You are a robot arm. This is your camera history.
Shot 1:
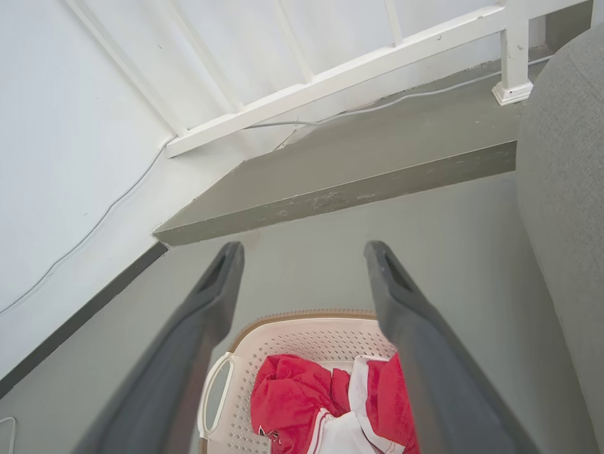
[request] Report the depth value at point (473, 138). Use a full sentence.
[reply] By my estimate, point (473, 138) is 60.7 centimeters from the camera.
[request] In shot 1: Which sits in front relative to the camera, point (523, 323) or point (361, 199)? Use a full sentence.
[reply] From the camera's viewpoint, the closer of point (523, 323) and point (361, 199) is point (523, 323).
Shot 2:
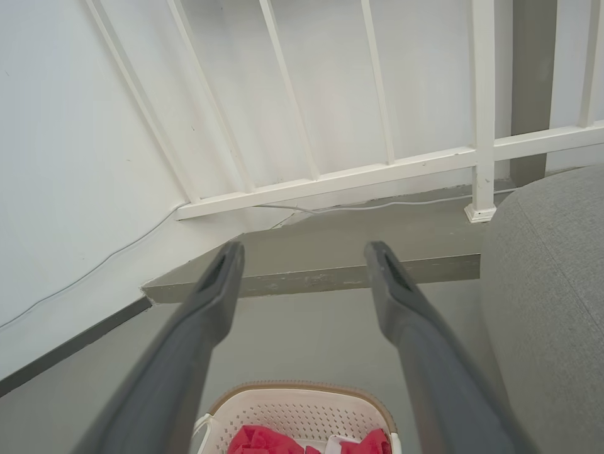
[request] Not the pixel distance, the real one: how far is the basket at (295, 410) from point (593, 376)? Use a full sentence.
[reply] The basket at (295, 410) and point (593, 376) are 38.0 centimeters apart.
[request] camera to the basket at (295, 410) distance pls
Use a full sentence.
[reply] Seen from the camera, the basket at (295, 410) lies at a depth of 47.4 centimeters.
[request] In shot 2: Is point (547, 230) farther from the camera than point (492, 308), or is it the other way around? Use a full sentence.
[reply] Of point (547, 230) and point (492, 308), the one sitting further away is point (492, 308).
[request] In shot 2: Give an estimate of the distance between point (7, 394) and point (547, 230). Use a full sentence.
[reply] distance from point (7, 394) to point (547, 230) is roughly 131.6 centimeters
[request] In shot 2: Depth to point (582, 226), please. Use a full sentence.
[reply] Measured from the camera, point (582, 226) is 30.5 centimeters away.
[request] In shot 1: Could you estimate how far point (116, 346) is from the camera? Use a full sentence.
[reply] Point (116, 346) is at a depth of 79.2 centimeters.
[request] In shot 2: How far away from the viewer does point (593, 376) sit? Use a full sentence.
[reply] Point (593, 376) appears at a camera distance of 22.3 centimeters.
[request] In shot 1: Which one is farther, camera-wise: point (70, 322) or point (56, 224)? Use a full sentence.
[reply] Given point (70, 322) and point (56, 224), the farther one from the lens is point (70, 322).
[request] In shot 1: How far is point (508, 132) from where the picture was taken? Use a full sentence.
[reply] From the lens, point (508, 132) is about 57.7 centimeters away.
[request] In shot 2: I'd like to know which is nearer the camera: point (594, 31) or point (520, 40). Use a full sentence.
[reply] For point (594, 31) versus point (520, 40), closer to the camera is point (594, 31).
